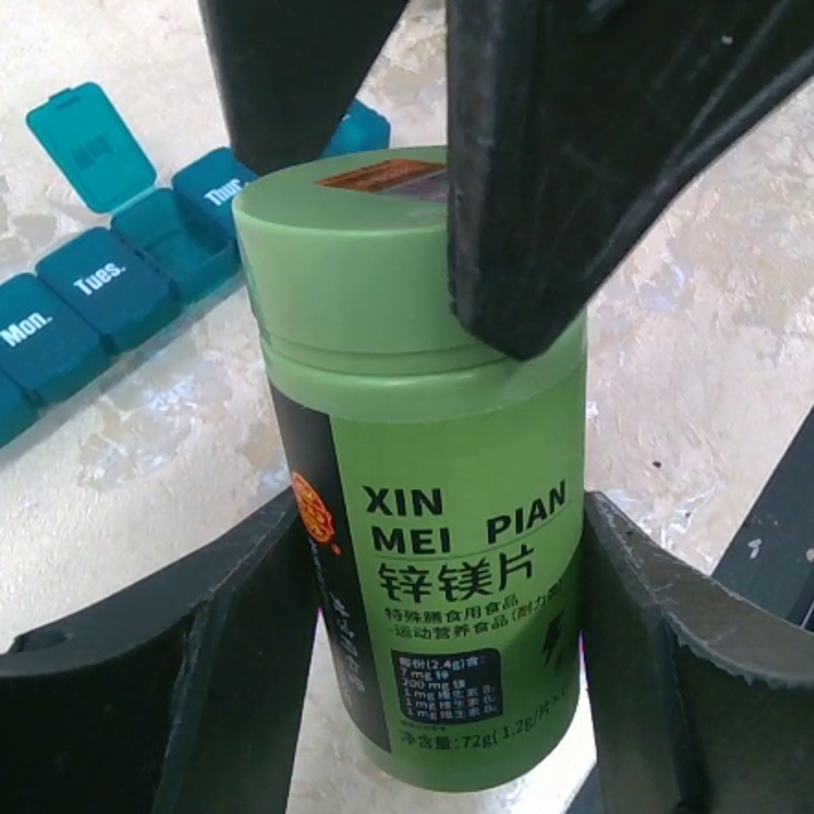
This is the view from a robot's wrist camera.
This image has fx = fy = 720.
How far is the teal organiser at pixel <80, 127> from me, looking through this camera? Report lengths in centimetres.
24.4cm
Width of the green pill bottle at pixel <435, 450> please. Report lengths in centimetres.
4.5cm
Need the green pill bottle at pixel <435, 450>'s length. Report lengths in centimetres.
11.2cm
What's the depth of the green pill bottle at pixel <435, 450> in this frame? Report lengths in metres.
0.095m
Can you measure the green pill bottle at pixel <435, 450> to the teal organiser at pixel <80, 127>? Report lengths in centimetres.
22.4cm
